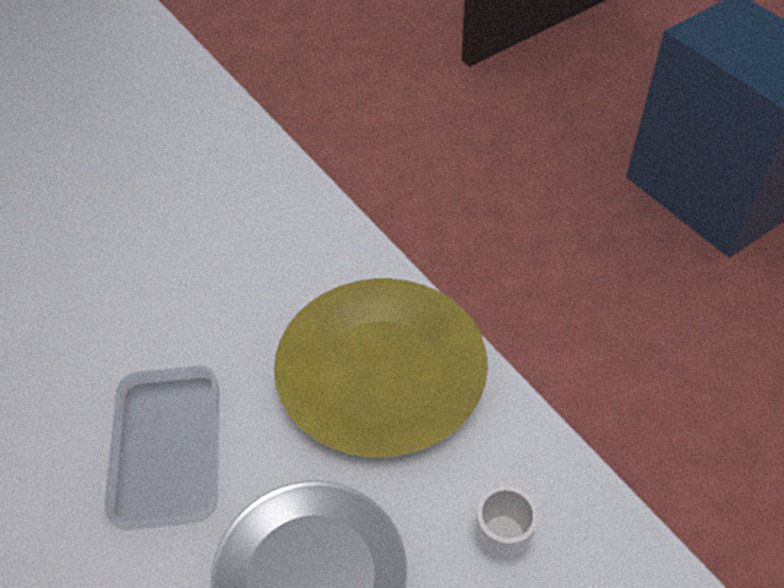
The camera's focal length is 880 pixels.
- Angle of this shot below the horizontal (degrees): 52 degrees
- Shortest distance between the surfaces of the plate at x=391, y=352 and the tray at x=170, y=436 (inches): 2.2 inches
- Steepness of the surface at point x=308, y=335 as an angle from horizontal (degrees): 20 degrees
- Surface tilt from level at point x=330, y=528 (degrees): 0 degrees
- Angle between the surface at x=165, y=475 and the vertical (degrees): 90 degrees
